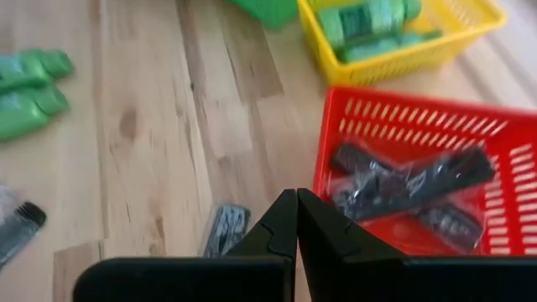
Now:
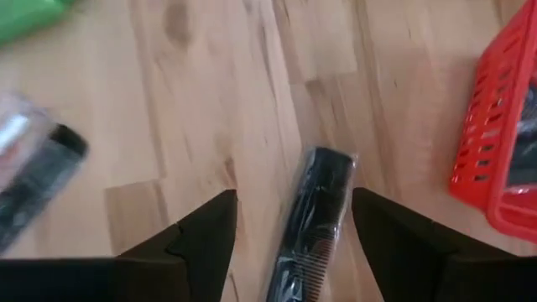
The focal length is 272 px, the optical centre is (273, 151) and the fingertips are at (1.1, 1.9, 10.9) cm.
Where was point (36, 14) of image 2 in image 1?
[23, 124]
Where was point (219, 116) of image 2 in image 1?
[153, 186]
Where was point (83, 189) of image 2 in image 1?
[37, 253]
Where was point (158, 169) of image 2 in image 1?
[102, 232]
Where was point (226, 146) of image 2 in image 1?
[158, 208]
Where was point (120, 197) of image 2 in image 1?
[67, 258]
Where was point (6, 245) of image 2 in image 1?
out of view
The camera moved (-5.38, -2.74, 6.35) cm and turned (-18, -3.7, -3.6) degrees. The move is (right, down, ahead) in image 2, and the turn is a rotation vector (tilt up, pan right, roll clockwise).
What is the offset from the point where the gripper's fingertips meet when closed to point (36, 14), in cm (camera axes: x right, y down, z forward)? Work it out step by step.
Same point in image 1: (23, 124)
Lens distortion: small
Without the rotation = (23, 124) rotated by (18, 3.7, 3.6) degrees = (38, 20)
Disparity in y = 20 - 14 = 6 px, too small to triangulate
Depth by eye ≈ 17.8 cm
Right of the camera ≈ -15.7 cm
Down from the camera ≈ -9.0 cm
From the fingertips = (right, down, depth) - fingertips = (-15.7, -9.0, 17.8) - (1.1, 1.9, 10.9) = (-16.8, -10.9, 6.9) cm
Is that point where the fingertips would close? no
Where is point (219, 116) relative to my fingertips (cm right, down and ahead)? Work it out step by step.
Same point in image 1: (153, 186)
Lens distortion: small
Without the rotation = (153, 186) rotated by (18, 3.7, 3.6) degrees = (173, 93)
Disparity in x = 173 - 219 = -46 px
Pixels from centre = 173 - 273 = -100 px
Depth = (focal length * move right - pixels from centre * move ahead) / disparity = (272 * (-5.38) - (-100) * 6.35) / (-46) = (-1463.36 - (-635)) / (-46) = -828.36 / (-46) = 18.0 cm
Right of the camera = (x - centre x) * depth / focal length = (219 - 273) * 18.0 / 272 = -3.6 cm
Down from the camera = (y - centre y) * depth / focal length = (116 - 151) * 18.0 / 272 = -2.3 cm
From the fingertips = (right, down, depth) - fingertips = (-3.6, -2.3, 18.0) - (1.1, 1.9, 10.9) = (-4.7, -4.2, 7.1) cm
Is that point where the fingertips would close? no
